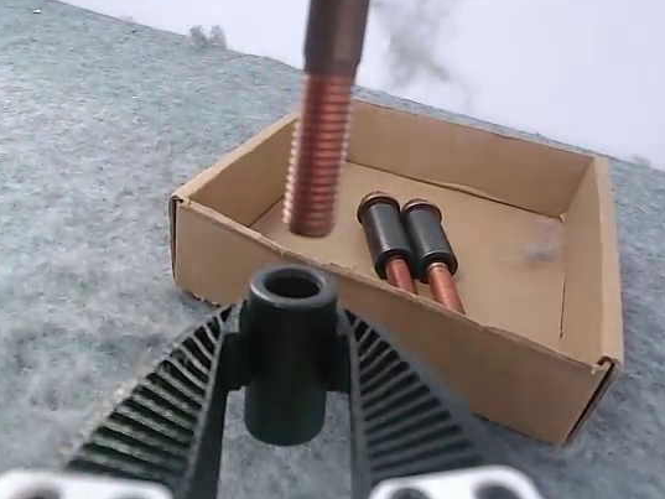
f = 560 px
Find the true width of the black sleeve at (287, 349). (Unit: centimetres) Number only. 2.1
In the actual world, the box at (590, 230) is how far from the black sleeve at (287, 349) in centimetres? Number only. 17.5
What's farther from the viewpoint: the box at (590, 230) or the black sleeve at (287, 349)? box
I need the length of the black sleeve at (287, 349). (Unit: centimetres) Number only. 3.9
